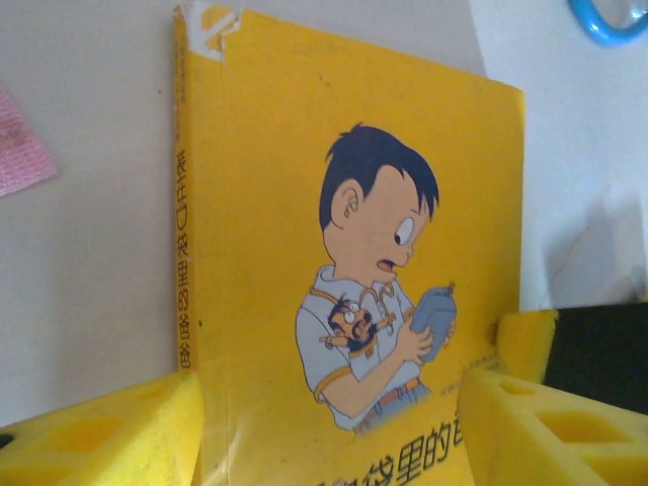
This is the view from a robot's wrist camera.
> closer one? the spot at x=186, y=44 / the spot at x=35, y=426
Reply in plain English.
Looks like the spot at x=35, y=426.
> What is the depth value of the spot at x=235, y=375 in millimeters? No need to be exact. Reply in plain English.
Estimated at 109 millimeters.
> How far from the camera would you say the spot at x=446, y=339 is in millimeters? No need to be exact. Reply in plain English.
Roughly 153 millimeters.
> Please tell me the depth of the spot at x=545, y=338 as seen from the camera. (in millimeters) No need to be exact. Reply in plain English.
I'd say 134 millimeters.
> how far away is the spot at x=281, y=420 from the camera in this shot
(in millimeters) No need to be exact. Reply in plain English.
About 118 millimeters from the camera.
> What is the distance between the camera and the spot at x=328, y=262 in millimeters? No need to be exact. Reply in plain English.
Roughly 123 millimeters from the viewpoint.
